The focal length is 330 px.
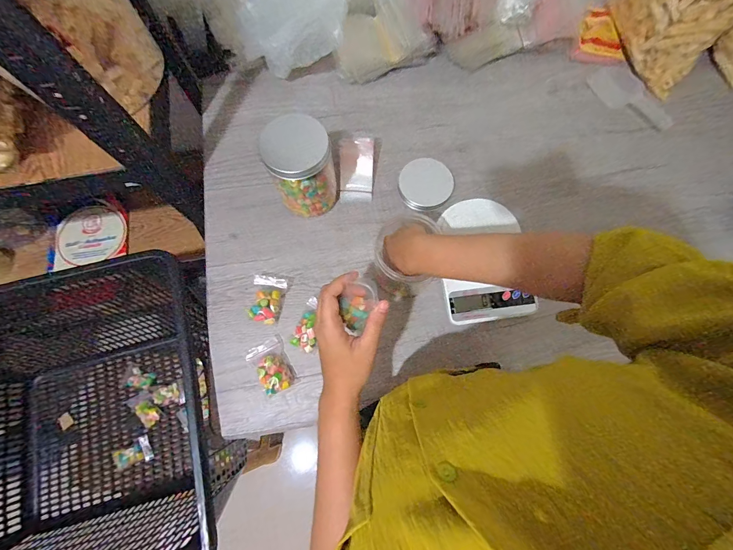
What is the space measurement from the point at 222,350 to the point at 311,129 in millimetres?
325

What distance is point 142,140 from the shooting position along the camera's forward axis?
1.435ft

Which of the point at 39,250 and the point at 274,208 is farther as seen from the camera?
the point at 39,250

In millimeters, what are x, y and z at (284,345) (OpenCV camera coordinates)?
(-118, 101, 474)

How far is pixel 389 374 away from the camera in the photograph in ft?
1.506

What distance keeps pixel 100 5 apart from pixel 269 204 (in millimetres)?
292

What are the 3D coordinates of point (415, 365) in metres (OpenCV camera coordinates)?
(0.069, 0.129, 0.470)

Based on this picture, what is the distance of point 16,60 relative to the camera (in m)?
0.306

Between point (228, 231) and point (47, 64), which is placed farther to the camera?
point (228, 231)

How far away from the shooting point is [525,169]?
0.557 m

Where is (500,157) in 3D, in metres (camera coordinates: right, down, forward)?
(0.230, -0.202, 0.568)

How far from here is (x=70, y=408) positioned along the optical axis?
71.9 centimetres

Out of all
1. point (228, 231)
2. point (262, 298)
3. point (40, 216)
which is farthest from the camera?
point (40, 216)

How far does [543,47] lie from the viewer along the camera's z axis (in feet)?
1.968

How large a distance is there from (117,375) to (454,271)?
79.3 centimetres

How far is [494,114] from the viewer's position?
0.589m

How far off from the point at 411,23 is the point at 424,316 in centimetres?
48.5

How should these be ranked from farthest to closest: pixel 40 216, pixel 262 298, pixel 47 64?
1. pixel 40 216
2. pixel 262 298
3. pixel 47 64

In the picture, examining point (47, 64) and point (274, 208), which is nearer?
point (47, 64)

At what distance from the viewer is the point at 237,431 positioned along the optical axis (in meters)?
0.443

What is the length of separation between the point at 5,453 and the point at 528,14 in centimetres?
128.0

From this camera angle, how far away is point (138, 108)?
46.5 cm

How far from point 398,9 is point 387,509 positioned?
682 millimetres
